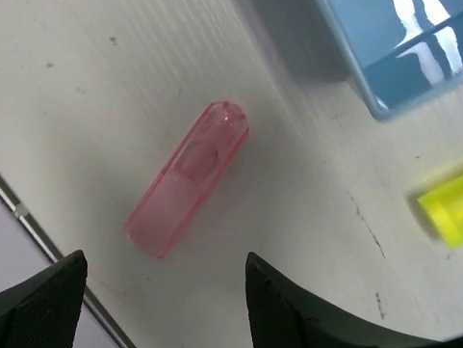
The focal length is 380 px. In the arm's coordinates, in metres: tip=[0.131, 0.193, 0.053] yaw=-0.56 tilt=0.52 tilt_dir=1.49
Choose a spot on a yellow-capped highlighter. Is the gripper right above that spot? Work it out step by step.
Yellow-capped highlighter: pixel (454, 204)
Going straight down, the gripper lands at: (189, 217)
Offset right in the picture ≈ 0.106 m
Offset up in the picture ≈ 0.023 m
Picture right, in the arm's axes = (cos(yaw), sin(yaw)) = (cos(-0.56), sin(-0.56)) = (0.847, -0.531)
Picture up, in the arm's axes = (-sin(yaw), cos(yaw)) = (0.531, 0.847)
Move = offset right × picture right + offset up × picture up = 0.106 × (0.847, -0.531) + 0.023 × (0.531, 0.847) = (0.102, -0.037) m
Target = tip + move = (0.131, 0.193) + (0.102, -0.037) = (0.233, 0.156) m
Distance to move = √(0.102² + (-0.037)²) = 0.109 m
Lined up (within 0.02 m)? 0.109 ≥ 0.02, so no
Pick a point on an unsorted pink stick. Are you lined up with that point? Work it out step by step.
Unsorted pink stick: pixel (188, 178)
Going straight down, the gripper lands at: (189, 217)
Offset right in the picture ≈ -0.001 m
Offset up in the picture ≈ 0.019 m
Picture right, in the arm's axes = (cos(yaw), sin(yaw)) = (cos(-0.56), sin(-0.56)) = (0.847, -0.531)
Picture up, in the arm's axes = (-sin(yaw), cos(yaw)) = (0.531, 0.847)
Move = offset right × picture right + offset up × picture up = -0.001 × (0.847, -0.531) + 0.019 × (0.531, 0.847) = (0.009, 0.017) m
Target = tip + move = (0.131, 0.193) + (0.009, 0.017) = (0.140, 0.210) m
Distance to move = √(0.009² + 0.017²) = 0.019 m
Lined up (within 0.02 m)? 0.019 < 0.02, so yes
